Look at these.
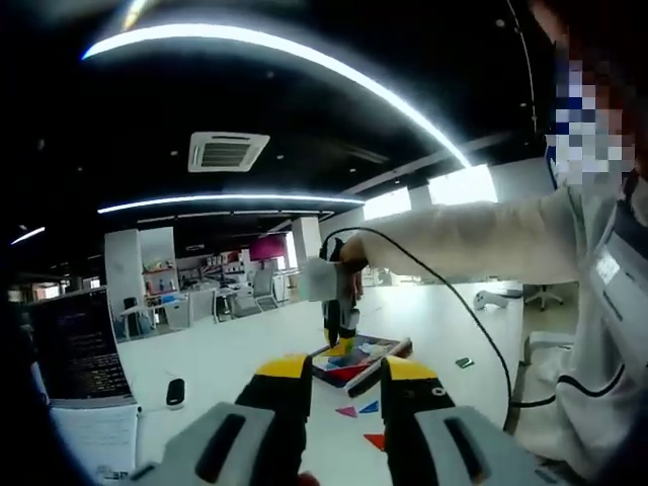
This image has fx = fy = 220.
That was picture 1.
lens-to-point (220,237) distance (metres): 5.05
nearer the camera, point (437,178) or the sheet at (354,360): sheet at (354,360)
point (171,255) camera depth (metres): 3.03
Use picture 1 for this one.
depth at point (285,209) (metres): 4.93
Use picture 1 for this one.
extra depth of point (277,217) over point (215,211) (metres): 1.13
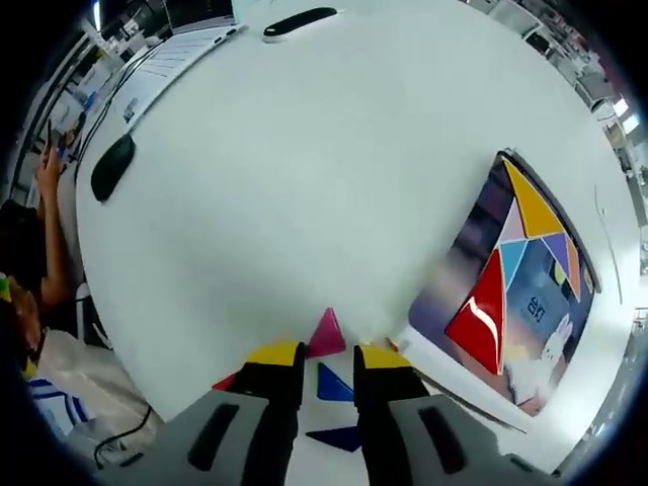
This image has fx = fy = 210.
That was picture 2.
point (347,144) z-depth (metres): 0.14
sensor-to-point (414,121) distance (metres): 0.14
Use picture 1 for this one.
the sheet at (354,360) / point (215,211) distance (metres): 4.88
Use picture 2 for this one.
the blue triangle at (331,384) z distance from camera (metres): 0.12
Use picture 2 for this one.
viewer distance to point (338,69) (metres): 0.15
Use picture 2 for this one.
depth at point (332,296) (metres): 0.13
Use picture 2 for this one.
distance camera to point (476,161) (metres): 0.13
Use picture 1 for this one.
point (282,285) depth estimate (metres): 5.10
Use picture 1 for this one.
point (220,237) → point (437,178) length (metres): 5.47
